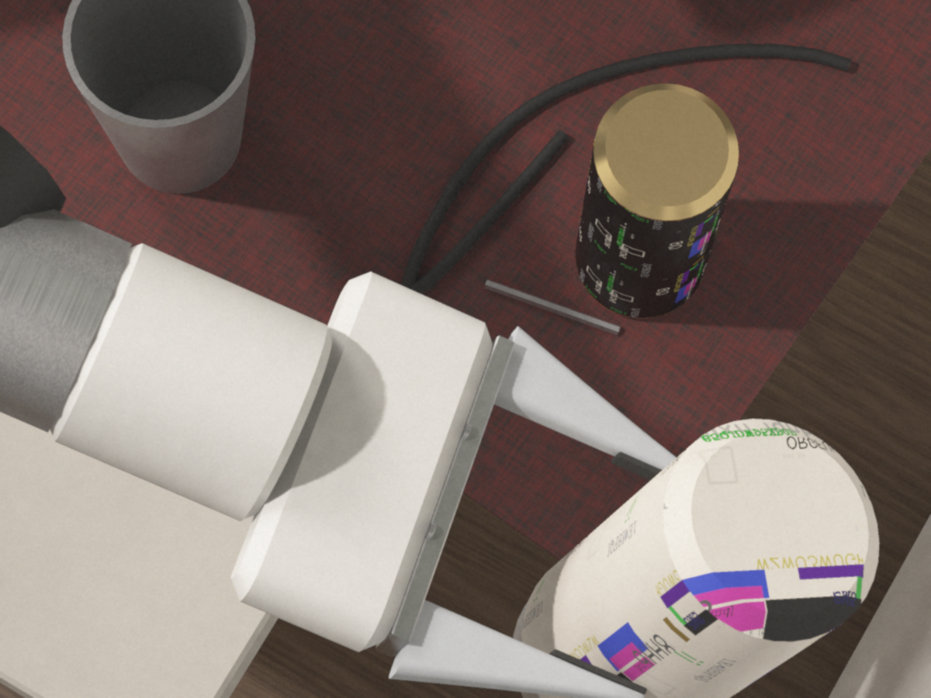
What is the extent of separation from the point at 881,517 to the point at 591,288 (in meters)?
0.747

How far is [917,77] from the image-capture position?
125.2 cm

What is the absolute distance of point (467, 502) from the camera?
1.912 meters

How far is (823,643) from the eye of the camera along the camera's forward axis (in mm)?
1892

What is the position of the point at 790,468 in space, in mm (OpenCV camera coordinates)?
(92, 34, 854)

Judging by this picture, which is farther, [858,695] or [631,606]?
[858,695]

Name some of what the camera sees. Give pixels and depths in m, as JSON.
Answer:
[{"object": "cup", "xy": [165, 82], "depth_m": 1.241}]

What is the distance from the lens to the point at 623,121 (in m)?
1.102

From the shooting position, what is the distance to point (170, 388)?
33.77 inches

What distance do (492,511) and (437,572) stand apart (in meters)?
0.705

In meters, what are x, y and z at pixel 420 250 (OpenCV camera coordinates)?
(-0.018, -0.040, 1.222)

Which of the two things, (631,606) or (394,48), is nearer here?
(631,606)

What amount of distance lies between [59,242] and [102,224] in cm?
36.7

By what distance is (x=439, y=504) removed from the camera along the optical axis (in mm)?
891

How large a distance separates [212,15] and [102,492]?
19.4 cm

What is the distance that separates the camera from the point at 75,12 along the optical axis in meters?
1.137

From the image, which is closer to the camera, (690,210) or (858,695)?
(690,210)

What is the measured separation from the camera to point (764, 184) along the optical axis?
1.238 m
